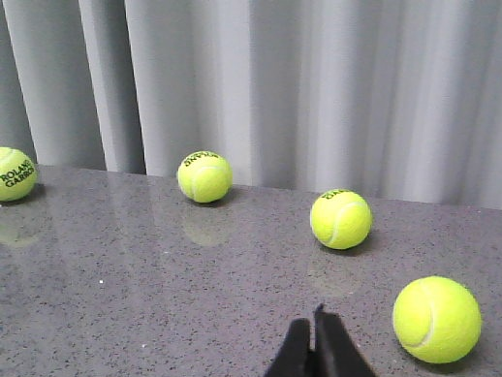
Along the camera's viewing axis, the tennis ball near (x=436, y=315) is 0.35 m out.
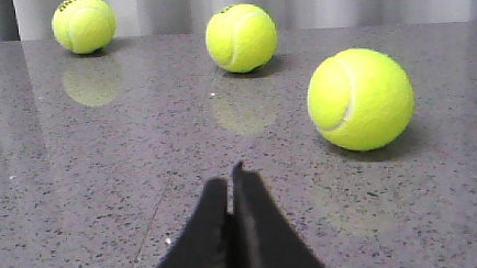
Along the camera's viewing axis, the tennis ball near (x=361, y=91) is 0.33 m out.
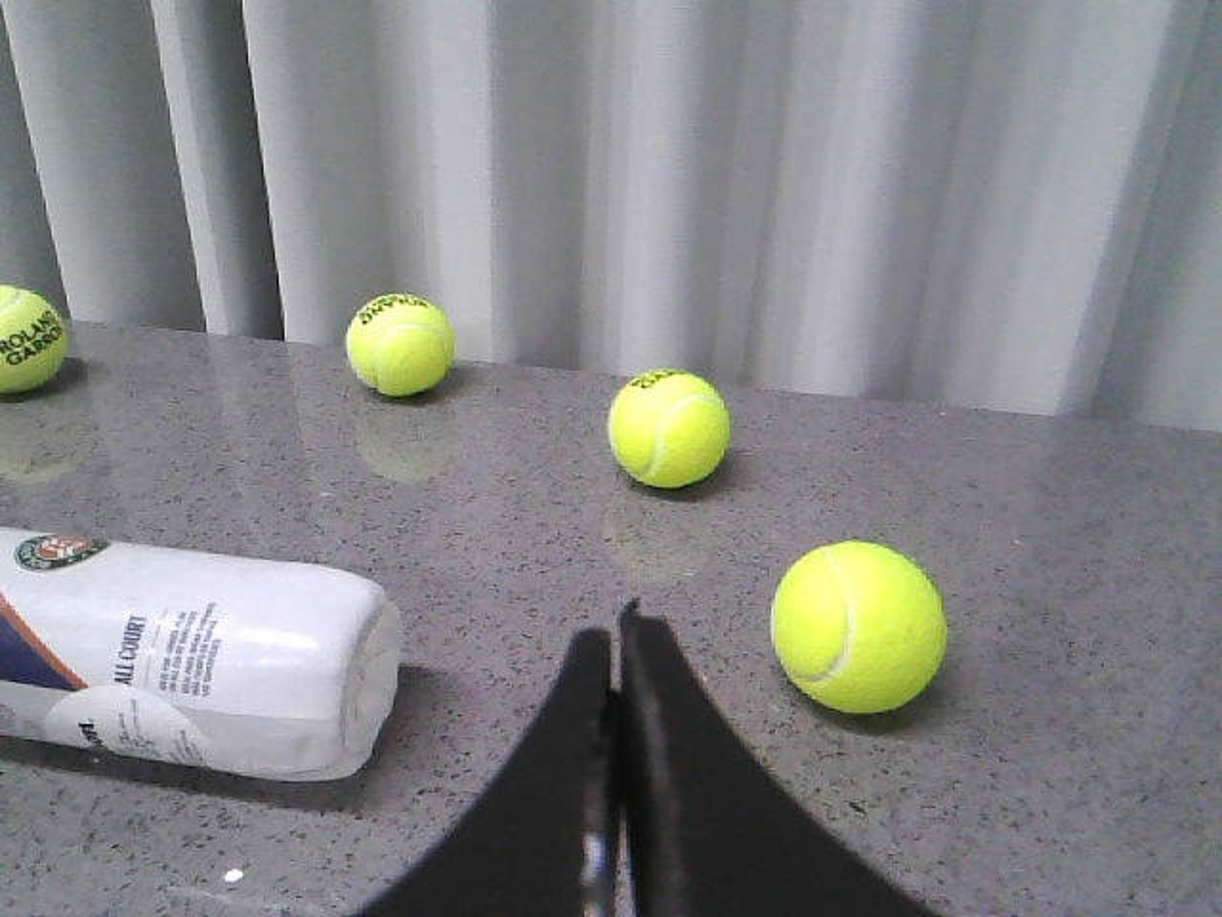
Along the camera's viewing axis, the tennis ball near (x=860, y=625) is 0.35 m out.
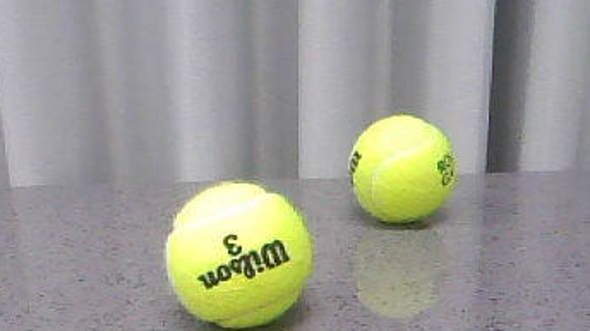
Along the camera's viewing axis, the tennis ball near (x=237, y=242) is 0.37 m out.
